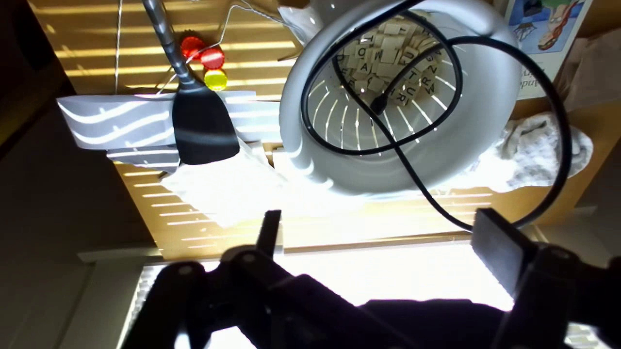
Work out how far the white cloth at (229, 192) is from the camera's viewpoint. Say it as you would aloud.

Sixty-three centimetres

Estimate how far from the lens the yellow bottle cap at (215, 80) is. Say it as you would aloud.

Fifty centimetres

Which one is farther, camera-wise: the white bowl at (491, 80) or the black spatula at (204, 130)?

The black spatula

